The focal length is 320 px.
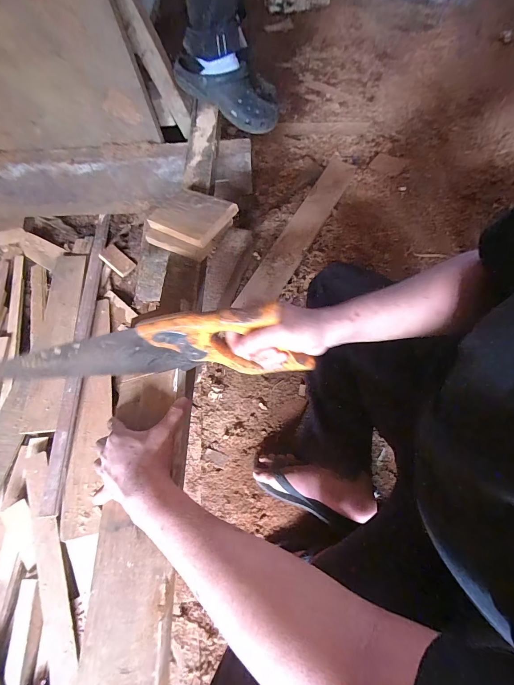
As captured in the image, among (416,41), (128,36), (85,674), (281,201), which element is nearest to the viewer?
(85,674)

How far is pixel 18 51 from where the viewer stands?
0.698 m

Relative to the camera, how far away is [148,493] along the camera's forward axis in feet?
1.030

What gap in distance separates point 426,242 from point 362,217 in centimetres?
21.0

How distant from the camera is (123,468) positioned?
1.154ft

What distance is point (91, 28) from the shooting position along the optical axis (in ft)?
2.268

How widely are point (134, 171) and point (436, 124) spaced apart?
1.144 meters

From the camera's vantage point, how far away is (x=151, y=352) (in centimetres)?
41.5

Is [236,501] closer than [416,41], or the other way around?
[236,501]

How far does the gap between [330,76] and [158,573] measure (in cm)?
186.1

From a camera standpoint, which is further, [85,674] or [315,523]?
[315,523]

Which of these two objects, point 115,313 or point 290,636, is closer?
point 290,636

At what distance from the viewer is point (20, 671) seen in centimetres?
54.0

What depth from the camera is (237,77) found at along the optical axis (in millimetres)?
801

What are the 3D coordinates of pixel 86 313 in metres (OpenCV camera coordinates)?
(-0.493, -0.079, 0.905)

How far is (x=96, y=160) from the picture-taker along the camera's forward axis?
855 millimetres

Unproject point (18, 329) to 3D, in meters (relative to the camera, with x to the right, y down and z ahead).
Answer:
(-0.697, -0.034, 0.907)

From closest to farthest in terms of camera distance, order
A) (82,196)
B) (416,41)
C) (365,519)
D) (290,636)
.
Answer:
(290,636) < (365,519) < (82,196) < (416,41)

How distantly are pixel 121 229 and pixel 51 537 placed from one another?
3.008ft

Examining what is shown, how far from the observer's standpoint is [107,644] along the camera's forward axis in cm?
32.0

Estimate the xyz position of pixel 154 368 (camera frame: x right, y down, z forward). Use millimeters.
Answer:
(-149, 40, 452)

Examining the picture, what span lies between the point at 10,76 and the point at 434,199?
3.881 feet

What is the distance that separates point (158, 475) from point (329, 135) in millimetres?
1354
